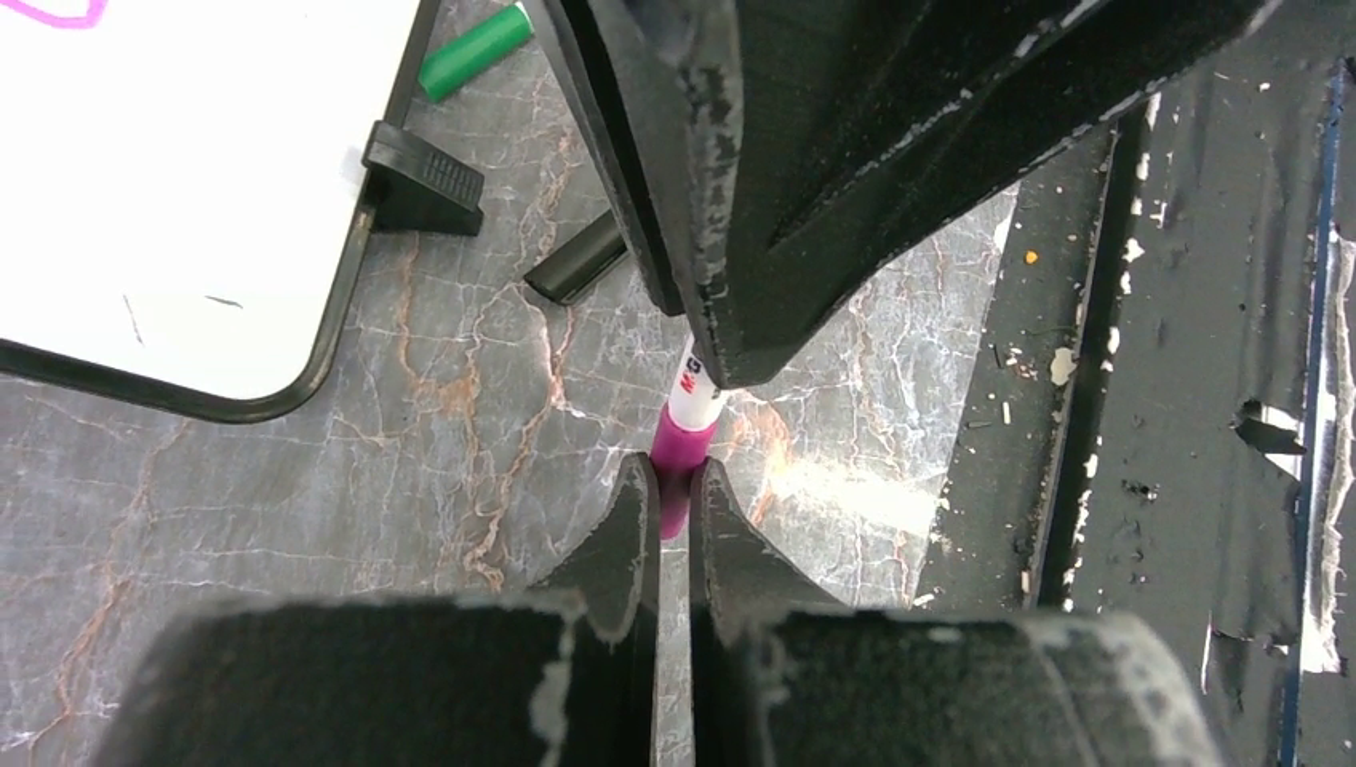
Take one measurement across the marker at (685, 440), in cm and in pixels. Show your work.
Physical size ≈ 1.0 cm
Opposite edges: (656, 431), (707, 448)
Apparent size = √((707 - 656)² + (448 - 431)²) = 54 px
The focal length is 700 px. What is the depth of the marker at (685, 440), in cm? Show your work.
Distance = focal length · physical size / apparent size = 700 · 1.0 / 54 = 13.0 cm
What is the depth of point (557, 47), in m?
0.071
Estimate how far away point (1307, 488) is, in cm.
19.5
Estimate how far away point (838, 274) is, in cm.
9.5
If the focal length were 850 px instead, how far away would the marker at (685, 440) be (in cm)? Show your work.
Distance = focal length · physical size / apparent size = 850 · 1.0 / 54 = 15.7 cm
